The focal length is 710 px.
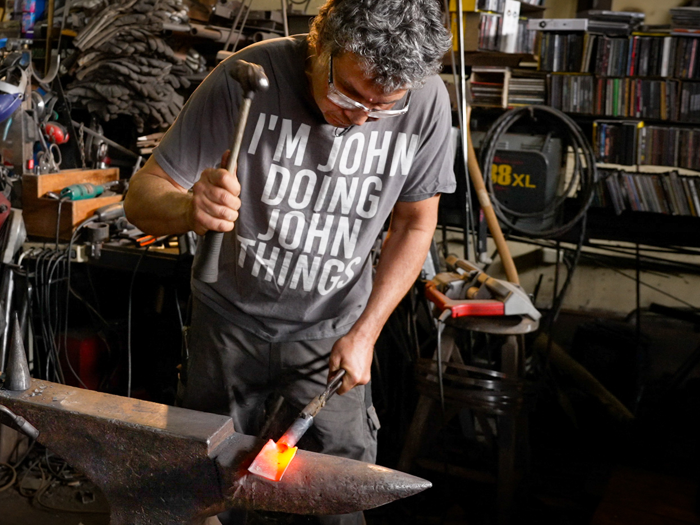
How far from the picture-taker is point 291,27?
3972 mm

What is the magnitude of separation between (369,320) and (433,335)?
122 cm

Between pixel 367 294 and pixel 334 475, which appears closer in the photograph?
pixel 334 475

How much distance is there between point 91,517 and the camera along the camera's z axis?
262 cm

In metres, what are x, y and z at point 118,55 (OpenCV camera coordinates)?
(-1.11, -1.00, 3.33)

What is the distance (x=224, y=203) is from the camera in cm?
107

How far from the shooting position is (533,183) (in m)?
3.20

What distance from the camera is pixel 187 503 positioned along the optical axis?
1132 mm

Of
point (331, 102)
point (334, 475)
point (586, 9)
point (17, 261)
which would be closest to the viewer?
point (334, 475)

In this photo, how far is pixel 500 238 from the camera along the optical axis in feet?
9.87

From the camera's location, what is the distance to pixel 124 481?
1.16m

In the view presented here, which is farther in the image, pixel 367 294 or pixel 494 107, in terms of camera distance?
pixel 494 107

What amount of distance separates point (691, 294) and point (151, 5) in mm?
3573

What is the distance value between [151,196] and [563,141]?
2.41m

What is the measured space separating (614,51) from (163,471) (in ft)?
9.64

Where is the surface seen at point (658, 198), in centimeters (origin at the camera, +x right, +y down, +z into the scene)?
(134, -28, 320)

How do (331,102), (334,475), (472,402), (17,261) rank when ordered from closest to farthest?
(334,475) → (331,102) → (472,402) → (17,261)

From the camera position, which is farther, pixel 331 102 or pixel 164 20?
pixel 164 20

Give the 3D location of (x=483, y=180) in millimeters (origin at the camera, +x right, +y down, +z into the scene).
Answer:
(584, -361, 3185)

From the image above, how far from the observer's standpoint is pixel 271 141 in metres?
1.45

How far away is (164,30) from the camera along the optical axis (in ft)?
11.1

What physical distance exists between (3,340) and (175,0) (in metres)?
1.84

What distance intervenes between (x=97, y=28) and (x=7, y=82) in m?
0.58
